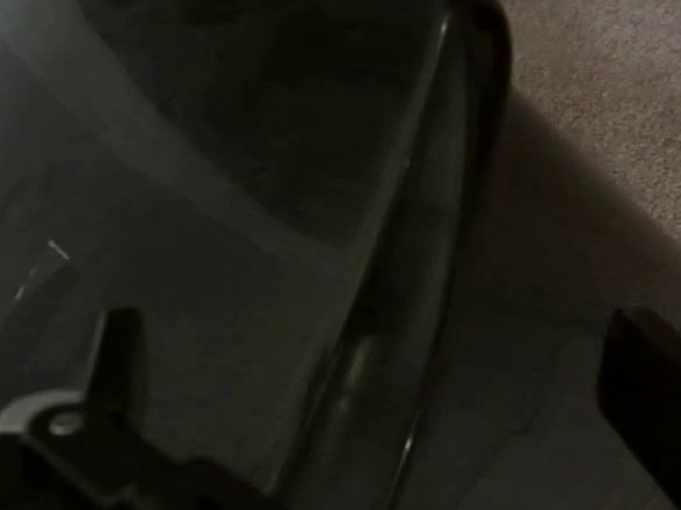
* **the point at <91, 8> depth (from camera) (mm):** 271
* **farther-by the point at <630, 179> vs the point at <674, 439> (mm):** 626
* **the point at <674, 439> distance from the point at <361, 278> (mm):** 72
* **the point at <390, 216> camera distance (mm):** 193
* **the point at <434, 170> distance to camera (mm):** 195
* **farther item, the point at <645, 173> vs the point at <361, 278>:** point at <645, 173>
